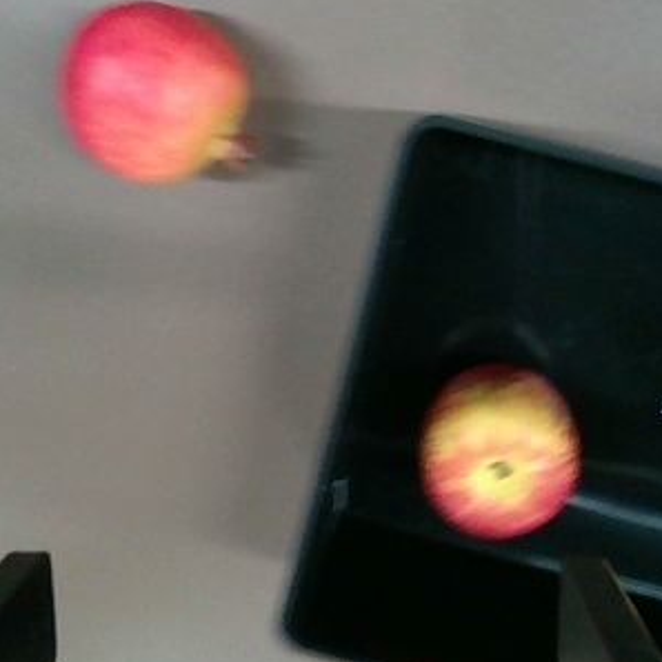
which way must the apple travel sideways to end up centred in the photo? Left
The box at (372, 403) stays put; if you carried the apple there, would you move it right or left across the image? Left
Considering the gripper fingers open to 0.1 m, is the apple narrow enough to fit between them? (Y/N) Y
